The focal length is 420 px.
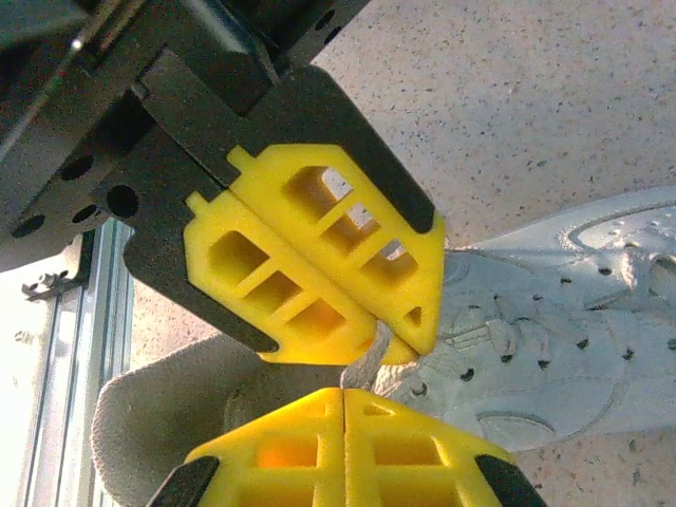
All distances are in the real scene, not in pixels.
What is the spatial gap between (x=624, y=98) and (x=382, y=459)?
25.0cm

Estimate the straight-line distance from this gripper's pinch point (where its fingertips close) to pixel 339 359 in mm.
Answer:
13

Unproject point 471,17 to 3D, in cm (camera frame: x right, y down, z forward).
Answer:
(9.4, -17.2, 29.3)

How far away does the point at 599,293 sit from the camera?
0.130 meters

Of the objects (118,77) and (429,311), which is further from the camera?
(429,311)

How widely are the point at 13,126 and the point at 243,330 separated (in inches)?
2.23

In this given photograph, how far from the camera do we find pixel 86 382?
30.2 cm

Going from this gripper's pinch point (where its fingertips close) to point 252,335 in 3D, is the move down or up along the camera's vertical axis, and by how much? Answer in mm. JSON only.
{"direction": "up", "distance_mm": 17}

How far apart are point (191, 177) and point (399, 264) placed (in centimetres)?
4.9

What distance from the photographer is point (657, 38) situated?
0.234 metres

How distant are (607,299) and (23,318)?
429 millimetres

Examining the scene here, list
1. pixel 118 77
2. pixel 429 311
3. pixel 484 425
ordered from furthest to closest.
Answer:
pixel 484 425 → pixel 429 311 → pixel 118 77

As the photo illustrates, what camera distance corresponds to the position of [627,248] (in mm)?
141

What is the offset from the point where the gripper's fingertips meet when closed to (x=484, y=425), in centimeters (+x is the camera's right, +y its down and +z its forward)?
(4.1, 1.5, 2.8)

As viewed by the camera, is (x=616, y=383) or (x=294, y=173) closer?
(x=294, y=173)

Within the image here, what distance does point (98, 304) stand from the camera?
0.329 m

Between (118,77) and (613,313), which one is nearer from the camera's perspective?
(118,77)

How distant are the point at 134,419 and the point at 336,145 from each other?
120mm

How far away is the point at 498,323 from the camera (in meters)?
0.117

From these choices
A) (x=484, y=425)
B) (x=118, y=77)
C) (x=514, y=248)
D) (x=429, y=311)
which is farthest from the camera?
(x=514, y=248)

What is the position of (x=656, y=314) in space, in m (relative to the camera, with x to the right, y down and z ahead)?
(0.095, 0.017, 0.122)

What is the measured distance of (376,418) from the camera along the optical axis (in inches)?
2.97

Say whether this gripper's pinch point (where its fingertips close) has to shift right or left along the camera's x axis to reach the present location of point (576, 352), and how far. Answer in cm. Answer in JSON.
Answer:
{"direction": "right", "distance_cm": 6.8}

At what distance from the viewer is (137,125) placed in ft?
0.244

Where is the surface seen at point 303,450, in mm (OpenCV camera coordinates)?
(-6, 34, 72)

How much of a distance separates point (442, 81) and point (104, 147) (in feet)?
0.836

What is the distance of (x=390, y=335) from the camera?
0.099 m
